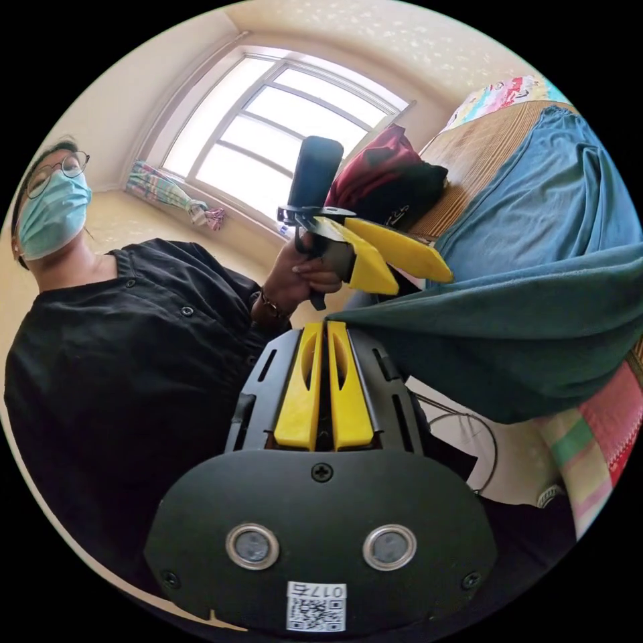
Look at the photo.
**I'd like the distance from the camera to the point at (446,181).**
Roughly 465 millimeters

